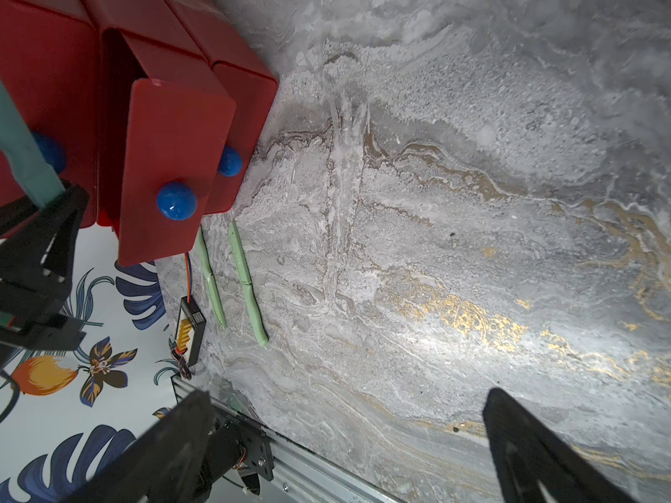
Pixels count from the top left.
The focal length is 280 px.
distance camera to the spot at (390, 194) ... 9.4in
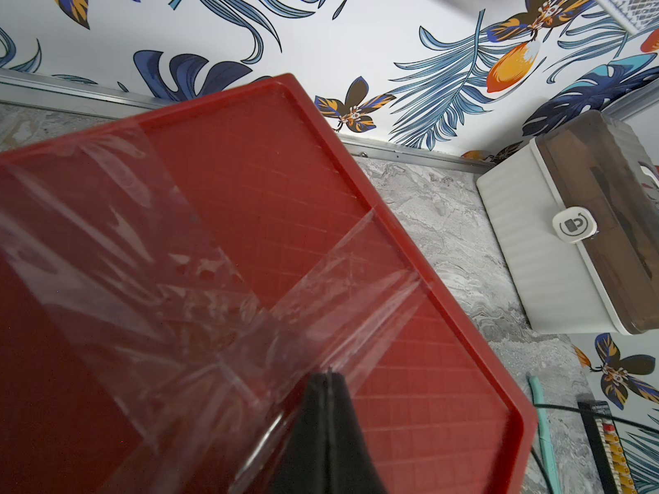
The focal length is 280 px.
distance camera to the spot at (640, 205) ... 16.1in
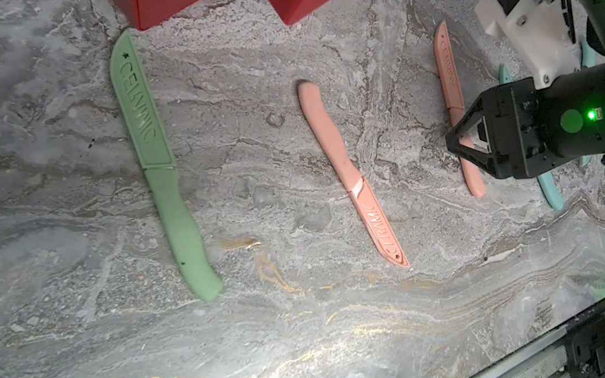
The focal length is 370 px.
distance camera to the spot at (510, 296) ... 14.2in
